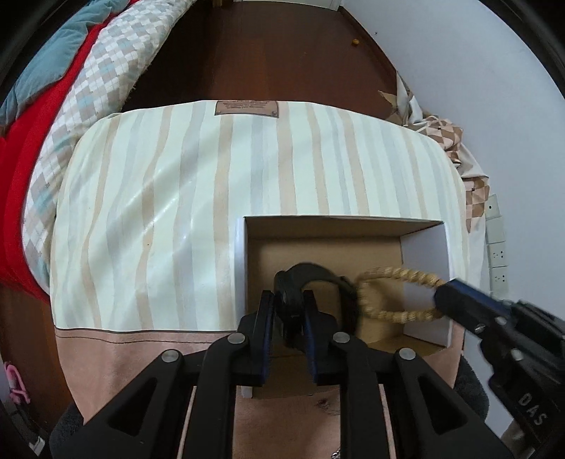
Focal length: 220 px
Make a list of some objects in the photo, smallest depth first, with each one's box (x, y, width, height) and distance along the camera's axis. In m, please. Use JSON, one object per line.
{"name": "striped fabric cover", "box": [50, 101, 419, 231], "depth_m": 0.183}
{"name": "open cardboard box", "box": [234, 216, 218, 182], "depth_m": 0.209}

